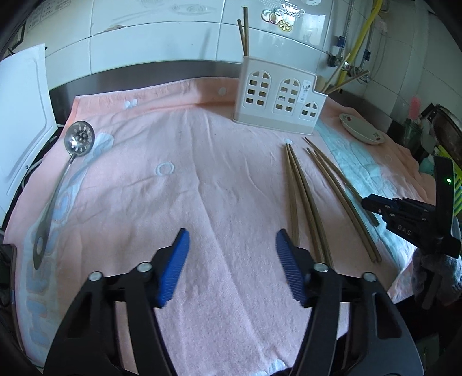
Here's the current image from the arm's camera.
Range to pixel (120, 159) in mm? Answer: about 223mm
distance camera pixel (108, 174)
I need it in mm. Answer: about 200mm
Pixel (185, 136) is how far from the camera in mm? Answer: about 290mm
